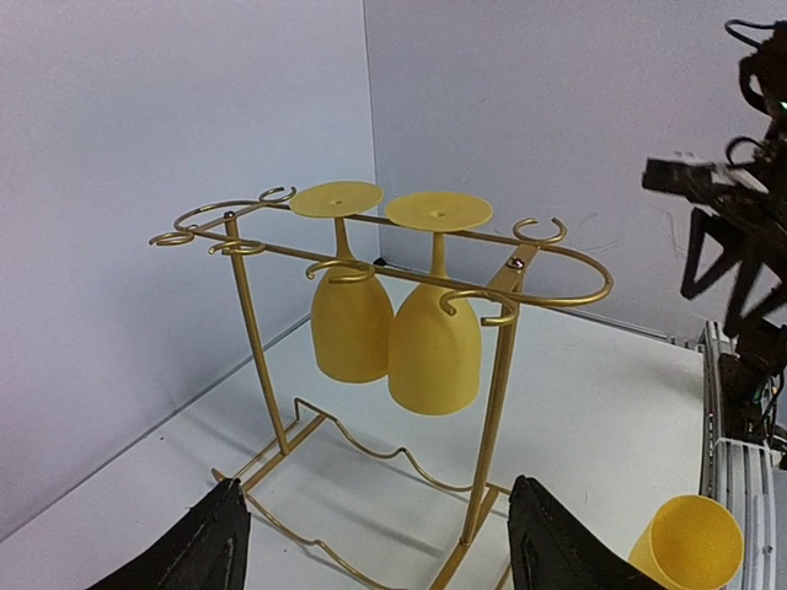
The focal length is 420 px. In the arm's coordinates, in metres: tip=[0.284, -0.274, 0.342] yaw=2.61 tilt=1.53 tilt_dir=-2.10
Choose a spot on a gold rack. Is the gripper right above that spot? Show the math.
Gold rack: pixel (504, 289)
Where the gripper would land: below the picture
Error right in the picture ≈ 0.057 m
Error up in the picture ≈ 0.112 m
Picture right, in the arm's axes = (cos(yaw), sin(yaw)) = (cos(2.61), sin(2.61)) = (-0.862, 0.507)
Picture up, in the arm's axes = (-sin(yaw), cos(yaw)) = (-0.507, -0.862)
Move = error right * picture right + error up * picture up = 0.057 * (-0.862, 0.507) + 0.112 * (-0.507, -0.862) = (-0.106, -0.068) m
New position = tip + move = (0.284, -0.274) + (-0.106, -0.068) = (0.178, -0.342) m
Length of the move = sqrt((-0.106)^2 + (-0.068)^2) = 0.126 m
Lined up (within 0.02 m)? 0.126 >= 0.02, so no
